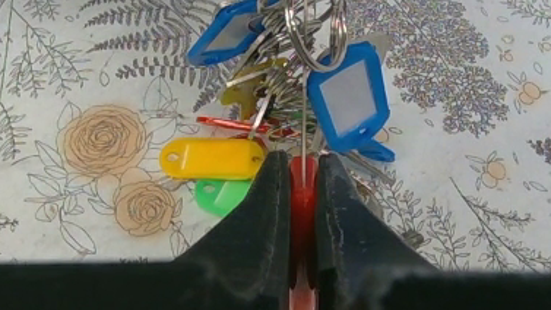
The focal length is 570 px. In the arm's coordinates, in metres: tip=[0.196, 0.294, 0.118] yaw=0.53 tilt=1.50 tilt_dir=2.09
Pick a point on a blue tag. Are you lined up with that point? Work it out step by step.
Blue tag: at (347, 97)
Spot straight below the gripper: (280, 298)
Error right in the image: about 0.012 m
Error up in the image: about 0.025 m
Image right, in the arm's axes = (cos(yaw), sin(yaw)) = (cos(0.53), sin(0.53)) = (0.863, 0.506)
Image up, in the arm's axes = (-sin(yaw), cos(yaw)) = (-0.506, 0.863)
Move = error right * image right + error up * image up = 0.012 * (0.863, 0.506) + 0.025 * (-0.506, 0.863) = (-0.002, 0.028) m
New position = tip + move = (0.196, 0.294) + (-0.002, 0.028) = (0.194, 0.322) m
Distance to move = sqrt((-0.002)^2 + 0.028^2) = 0.028 m
Lined up (within 0.02 m)? 0.028 >= 0.02, so no
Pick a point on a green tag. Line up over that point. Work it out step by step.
Green tag: at (217, 196)
Spot straight below the gripper: (280, 298)
Error right in the image: about -0.030 m
Error up in the image: about 0.042 m
Image right, in the arm's axes = (cos(yaw), sin(yaw)) = (cos(0.53), sin(0.53)) = (0.863, 0.506)
Image up, in the arm's axes = (-sin(yaw), cos(yaw)) = (-0.506, 0.863)
Move = error right * image right + error up * image up = -0.030 * (0.863, 0.506) + 0.042 * (-0.506, 0.863) = (-0.047, 0.021) m
New position = tip + move = (0.196, 0.294) + (-0.047, 0.021) = (0.149, 0.315) m
Distance to move = sqrt((-0.047)^2 + 0.021^2) = 0.051 m
Already lined up (within 0.02 m)? 0.051 >= 0.02, so no
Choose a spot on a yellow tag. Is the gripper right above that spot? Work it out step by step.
Yellow tag: at (196, 157)
Spot straight below the gripper: (280, 298)
Error right in the image: about -0.040 m
Error up in the image: about 0.056 m
Image right, in the arm's axes = (cos(yaw), sin(yaw)) = (cos(0.53), sin(0.53)) = (0.863, 0.506)
Image up, in the arm's axes = (-sin(yaw), cos(yaw)) = (-0.506, 0.863)
Move = error right * image right + error up * image up = -0.040 * (0.863, 0.506) + 0.056 * (-0.506, 0.863) = (-0.063, 0.028) m
New position = tip + move = (0.196, 0.294) + (-0.063, 0.028) = (0.133, 0.322) m
Distance to move = sqrt((-0.063)^2 + 0.028^2) = 0.069 m
Lined up (within 0.02 m)? 0.069 >= 0.02, so no
